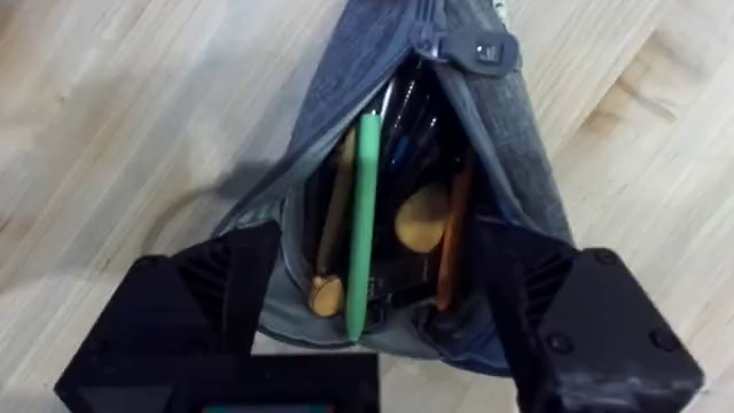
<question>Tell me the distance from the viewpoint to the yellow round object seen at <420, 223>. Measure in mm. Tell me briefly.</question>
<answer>230 mm, roughly.</answer>
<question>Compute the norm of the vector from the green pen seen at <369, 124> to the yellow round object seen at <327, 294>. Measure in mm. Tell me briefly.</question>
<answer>~88 mm</answer>
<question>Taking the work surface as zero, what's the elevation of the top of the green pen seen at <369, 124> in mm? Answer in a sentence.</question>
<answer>Its top is 53 mm up.</answer>
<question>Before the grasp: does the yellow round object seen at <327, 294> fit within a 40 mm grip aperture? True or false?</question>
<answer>True</answer>
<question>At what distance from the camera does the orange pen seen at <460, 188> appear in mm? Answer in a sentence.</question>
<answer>It's 227 mm away.</answer>
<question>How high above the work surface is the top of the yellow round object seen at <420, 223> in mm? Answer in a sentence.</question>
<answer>It reaches 35 mm.</answer>
